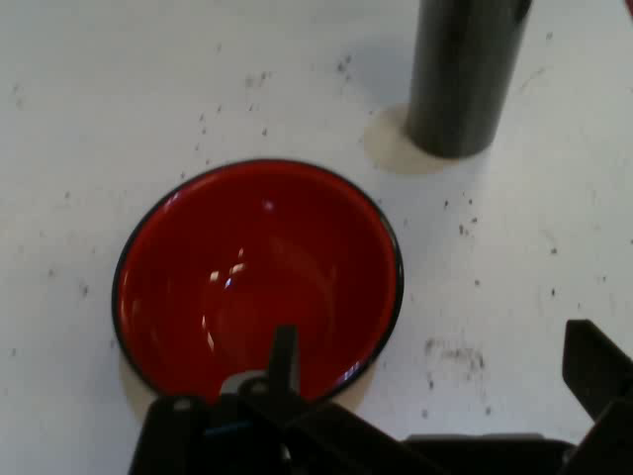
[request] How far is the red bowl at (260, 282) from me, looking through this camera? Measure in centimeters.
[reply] I'd say 38.2 cm.
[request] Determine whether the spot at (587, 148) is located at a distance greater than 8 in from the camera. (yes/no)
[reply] Yes
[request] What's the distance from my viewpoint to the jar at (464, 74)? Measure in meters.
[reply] About 0.364 m.
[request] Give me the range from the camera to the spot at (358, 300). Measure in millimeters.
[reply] 347 mm from the camera.
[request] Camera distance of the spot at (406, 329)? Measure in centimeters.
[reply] The camera is 36.2 cm from the spot at (406, 329).
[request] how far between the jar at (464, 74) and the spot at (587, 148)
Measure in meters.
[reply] Estimated: 0.123 m.
